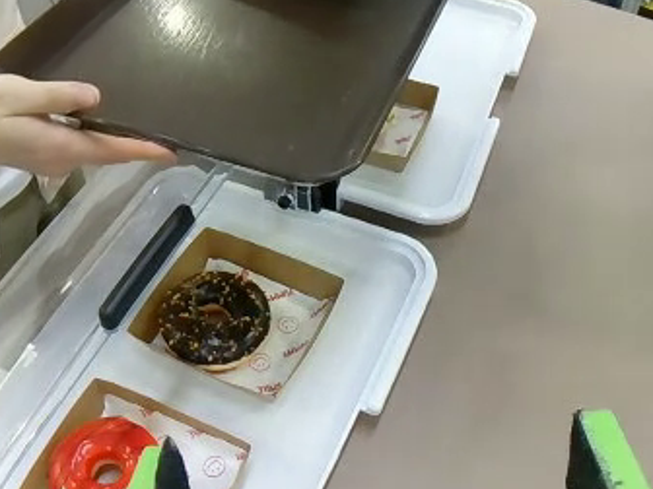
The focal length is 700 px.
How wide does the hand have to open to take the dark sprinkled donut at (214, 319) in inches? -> About 3.6 inches
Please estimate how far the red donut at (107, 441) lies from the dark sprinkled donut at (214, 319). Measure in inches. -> About 5.4 inches
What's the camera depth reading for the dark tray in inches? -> About 19.7 inches
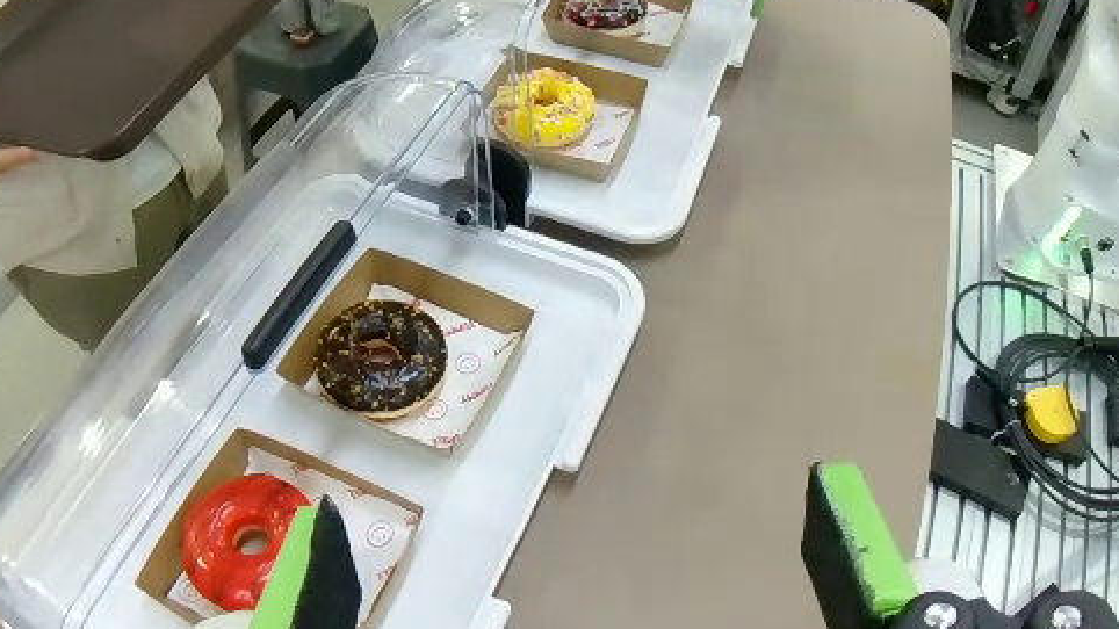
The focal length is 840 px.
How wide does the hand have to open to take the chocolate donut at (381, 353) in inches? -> About 3.6 inches
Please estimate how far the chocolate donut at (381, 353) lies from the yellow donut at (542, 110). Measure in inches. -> About 11.4 inches
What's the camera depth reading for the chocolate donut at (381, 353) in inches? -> About 22.8 inches
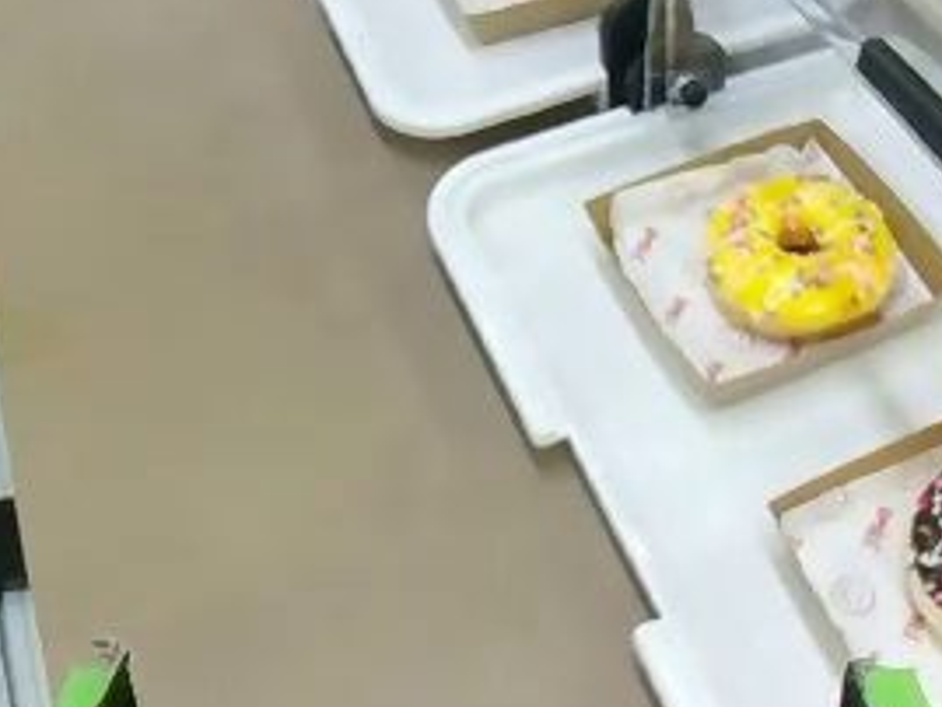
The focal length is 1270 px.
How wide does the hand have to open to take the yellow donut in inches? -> About 3.6 inches
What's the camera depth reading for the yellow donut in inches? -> About 24.1 inches
